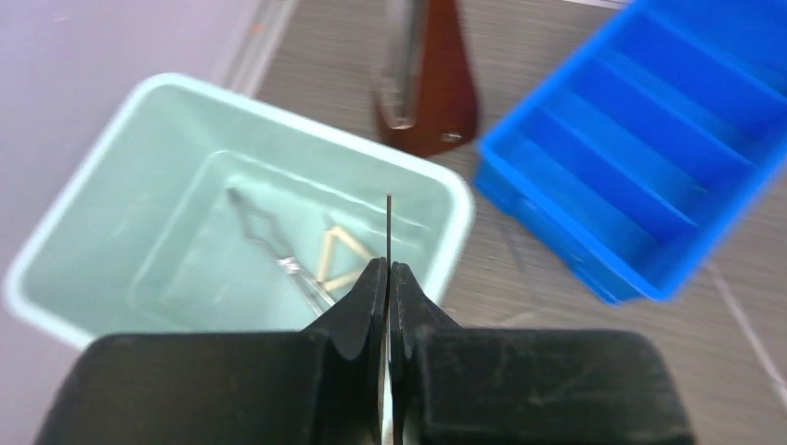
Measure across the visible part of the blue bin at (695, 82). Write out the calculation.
True size ≈ 19.6 cm
Edge pixels: (579, 49), (750, 200)
Size in the image = √((750 − 579)² + (200 − 49)²) = 228 px
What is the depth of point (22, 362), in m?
0.373
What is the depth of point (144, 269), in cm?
38.6
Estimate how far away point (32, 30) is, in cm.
31.5
